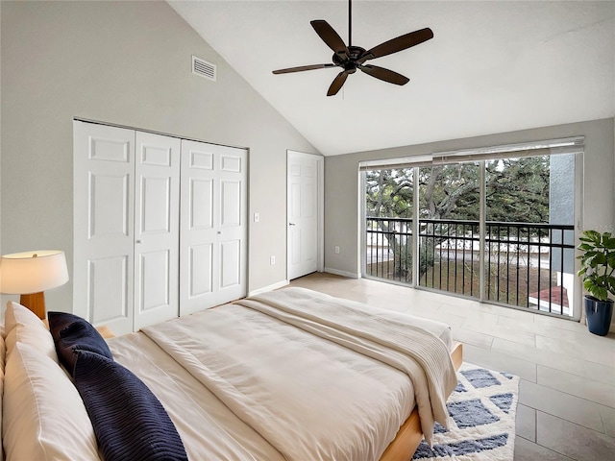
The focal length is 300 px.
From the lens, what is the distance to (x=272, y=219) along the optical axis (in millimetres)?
4320

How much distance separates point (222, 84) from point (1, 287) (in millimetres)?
2860

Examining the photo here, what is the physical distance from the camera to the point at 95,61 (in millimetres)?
2557

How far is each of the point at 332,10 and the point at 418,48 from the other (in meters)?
0.85

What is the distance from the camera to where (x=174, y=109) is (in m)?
3.10

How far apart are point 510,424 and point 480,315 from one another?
1.88 metres

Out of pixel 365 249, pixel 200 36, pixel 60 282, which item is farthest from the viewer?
pixel 365 249

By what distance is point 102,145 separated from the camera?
2.66 m

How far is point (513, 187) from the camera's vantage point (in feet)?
12.1

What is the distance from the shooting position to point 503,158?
11.8 ft

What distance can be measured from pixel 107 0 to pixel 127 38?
0.29 m

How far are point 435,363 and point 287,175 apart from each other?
349 cm

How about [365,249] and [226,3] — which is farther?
[365,249]

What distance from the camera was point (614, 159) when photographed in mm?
2957

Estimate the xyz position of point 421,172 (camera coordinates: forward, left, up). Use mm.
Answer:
(4391, -1667, 851)

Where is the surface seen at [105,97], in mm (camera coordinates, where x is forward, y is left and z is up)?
(2613, 1763, 1160)

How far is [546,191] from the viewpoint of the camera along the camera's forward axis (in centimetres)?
349

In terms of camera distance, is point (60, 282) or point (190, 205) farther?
point (190, 205)

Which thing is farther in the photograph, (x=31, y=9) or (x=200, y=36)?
(x=200, y=36)

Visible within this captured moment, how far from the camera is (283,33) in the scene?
3029 millimetres

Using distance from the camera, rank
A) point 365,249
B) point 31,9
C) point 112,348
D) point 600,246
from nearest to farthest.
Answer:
point 112,348 < point 31,9 < point 600,246 < point 365,249

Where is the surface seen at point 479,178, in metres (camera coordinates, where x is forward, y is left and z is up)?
(3.89, -2.23, 0.68)

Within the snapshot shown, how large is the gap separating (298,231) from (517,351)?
325cm
